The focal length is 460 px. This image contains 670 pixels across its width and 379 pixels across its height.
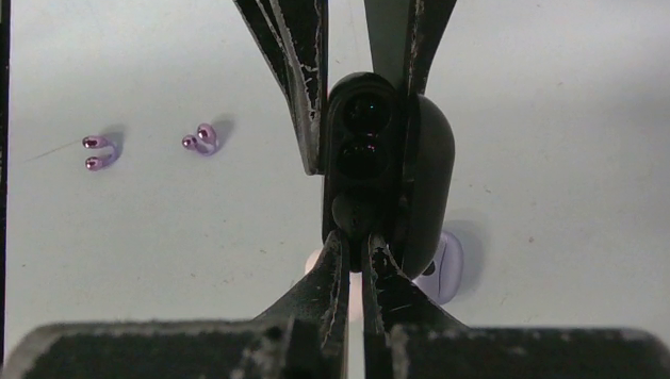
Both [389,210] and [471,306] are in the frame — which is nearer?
[389,210]

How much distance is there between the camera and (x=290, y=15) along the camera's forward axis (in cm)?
12.1

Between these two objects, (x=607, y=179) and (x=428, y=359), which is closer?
(x=428, y=359)

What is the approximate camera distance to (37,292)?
15.77 inches

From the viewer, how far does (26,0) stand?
0.423m

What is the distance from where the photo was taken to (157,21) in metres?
0.419

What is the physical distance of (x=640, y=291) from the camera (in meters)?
0.390

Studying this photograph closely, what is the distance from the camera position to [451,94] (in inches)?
16.05

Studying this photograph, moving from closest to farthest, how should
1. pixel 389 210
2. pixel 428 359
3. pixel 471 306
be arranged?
1. pixel 428 359
2. pixel 389 210
3. pixel 471 306

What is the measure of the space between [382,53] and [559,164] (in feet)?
1.010

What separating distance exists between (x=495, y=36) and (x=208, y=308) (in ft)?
1.154

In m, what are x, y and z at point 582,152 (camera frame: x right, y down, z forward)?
(0.224, -0.033, 0.401)

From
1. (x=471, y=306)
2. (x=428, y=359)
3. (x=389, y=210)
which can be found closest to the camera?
(x=428, y=359)

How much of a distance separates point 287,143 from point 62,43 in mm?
221

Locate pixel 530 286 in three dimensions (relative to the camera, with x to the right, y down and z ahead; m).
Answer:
(0.172, 0.085, 0.392)

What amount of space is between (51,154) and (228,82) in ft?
0.544

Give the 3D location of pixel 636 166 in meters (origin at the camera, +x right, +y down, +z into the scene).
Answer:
(0.274, -0.021, 0.399)

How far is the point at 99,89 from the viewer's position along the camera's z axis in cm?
41.5

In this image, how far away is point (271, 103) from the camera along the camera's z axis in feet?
1.345

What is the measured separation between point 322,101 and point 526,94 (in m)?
0.327

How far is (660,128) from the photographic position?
0.402 metres

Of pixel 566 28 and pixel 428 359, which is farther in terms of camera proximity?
pixel 566 28

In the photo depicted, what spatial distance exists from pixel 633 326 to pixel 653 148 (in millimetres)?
161
